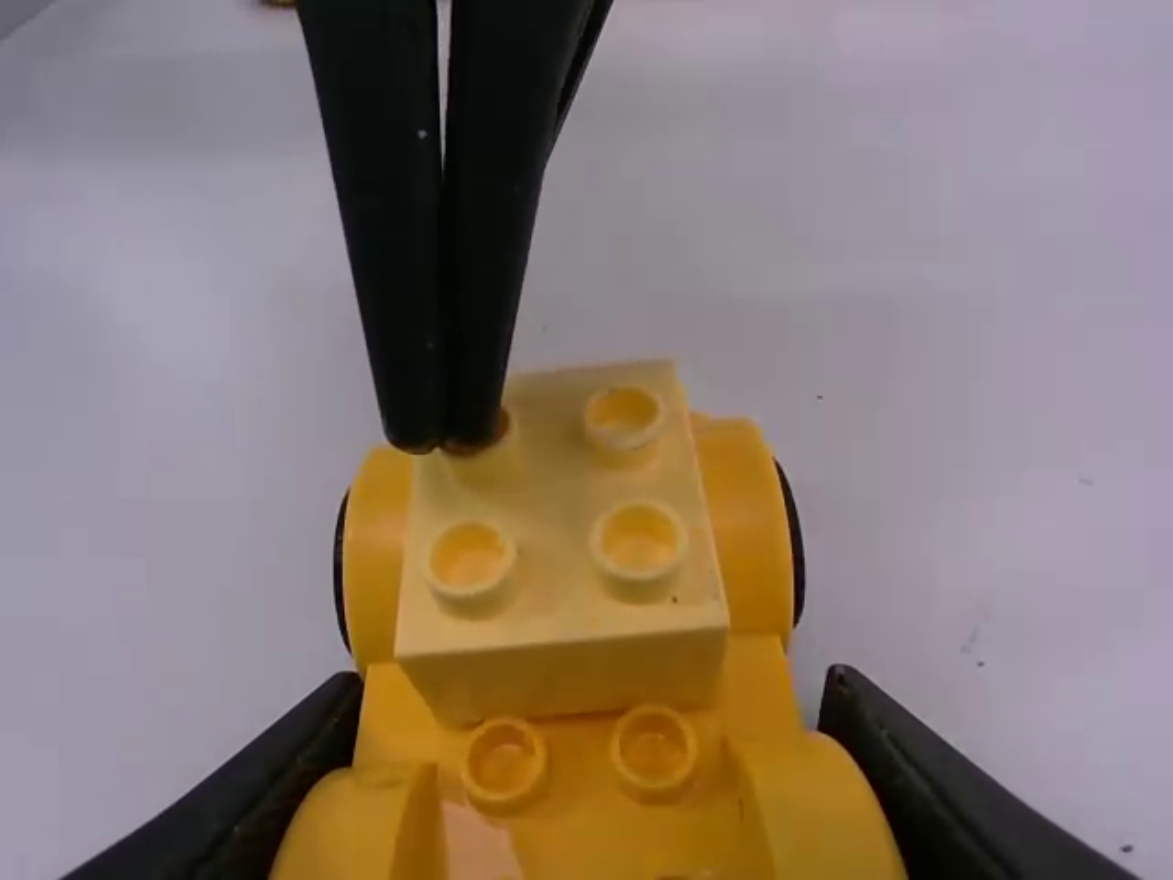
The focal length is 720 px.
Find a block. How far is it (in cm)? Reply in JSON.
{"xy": [559, 587], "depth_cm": 7.2}
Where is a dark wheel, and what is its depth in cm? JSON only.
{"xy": [789, 495], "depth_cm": 9.8}
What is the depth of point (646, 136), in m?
0.23
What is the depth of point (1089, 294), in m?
0.17
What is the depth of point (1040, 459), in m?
0.13
